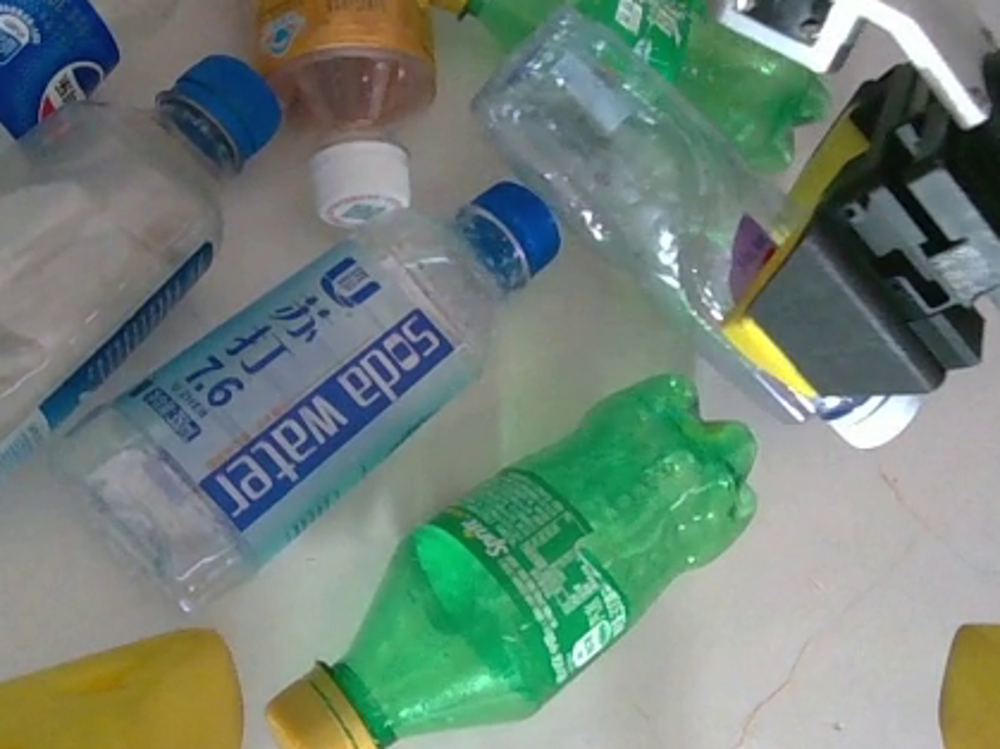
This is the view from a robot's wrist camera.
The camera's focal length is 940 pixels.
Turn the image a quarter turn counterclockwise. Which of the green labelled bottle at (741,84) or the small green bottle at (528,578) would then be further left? the green labelled bottle
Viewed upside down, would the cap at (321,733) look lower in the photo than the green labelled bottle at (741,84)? no
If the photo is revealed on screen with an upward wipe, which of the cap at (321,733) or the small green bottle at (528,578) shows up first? the cap
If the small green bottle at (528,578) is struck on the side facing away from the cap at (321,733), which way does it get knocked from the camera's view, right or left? left
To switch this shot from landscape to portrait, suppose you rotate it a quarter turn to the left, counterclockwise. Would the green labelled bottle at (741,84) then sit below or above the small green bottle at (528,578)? above
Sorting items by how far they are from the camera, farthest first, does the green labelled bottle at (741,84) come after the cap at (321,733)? no
